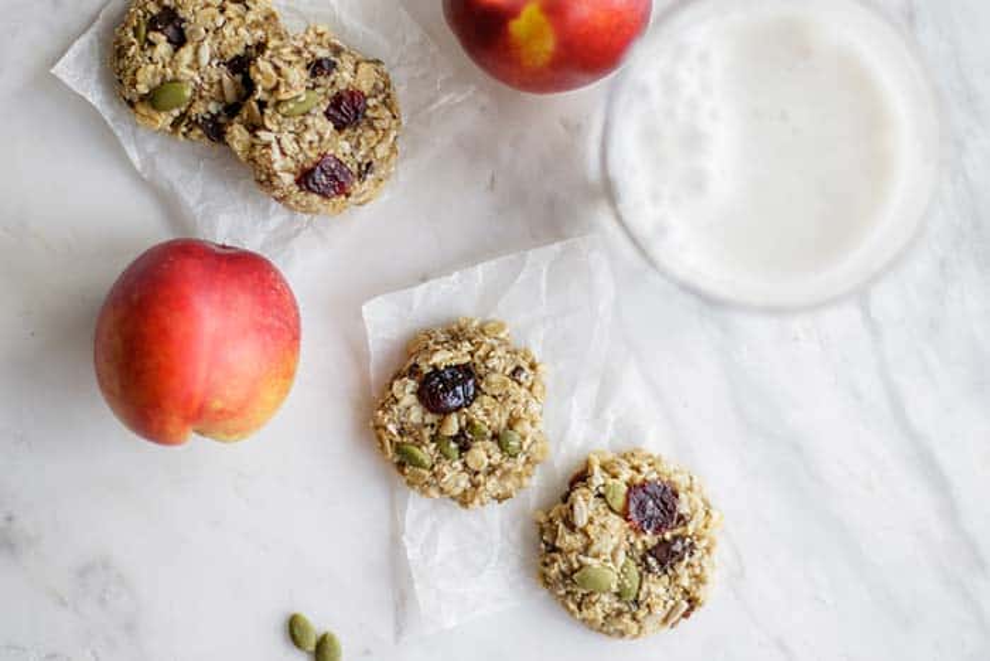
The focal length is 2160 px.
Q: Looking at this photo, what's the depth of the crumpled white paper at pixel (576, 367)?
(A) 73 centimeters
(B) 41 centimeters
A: A
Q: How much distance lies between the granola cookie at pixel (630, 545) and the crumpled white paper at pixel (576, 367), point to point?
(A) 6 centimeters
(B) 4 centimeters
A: A
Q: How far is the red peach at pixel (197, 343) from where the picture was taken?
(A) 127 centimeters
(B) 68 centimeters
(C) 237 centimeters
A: B
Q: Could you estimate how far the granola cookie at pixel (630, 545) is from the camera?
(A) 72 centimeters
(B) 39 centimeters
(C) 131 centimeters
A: A
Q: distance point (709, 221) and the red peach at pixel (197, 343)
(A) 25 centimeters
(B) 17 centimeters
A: B
